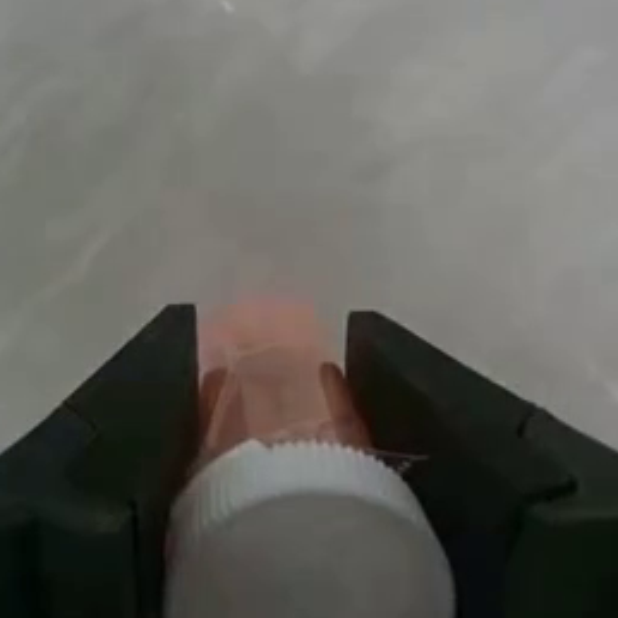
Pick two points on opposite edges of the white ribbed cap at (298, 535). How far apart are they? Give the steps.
Actual size: about 2.3 cm
Endpoints: (173, 535), (432, 535)
Size in pixels = 432 - 173 = 259 px
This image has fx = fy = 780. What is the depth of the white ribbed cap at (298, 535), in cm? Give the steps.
Depth = focal length * actual size / size in pixels = 780 * 2.3 / 259 = 6.9 cm
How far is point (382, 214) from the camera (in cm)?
15.2
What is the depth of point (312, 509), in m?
0.07
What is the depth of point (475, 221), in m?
0.15
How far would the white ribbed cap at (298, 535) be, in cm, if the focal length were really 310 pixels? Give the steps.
Depth = focal length * actual size / size in pixels = 310 * 2.3 / 259 = 2.8 cm
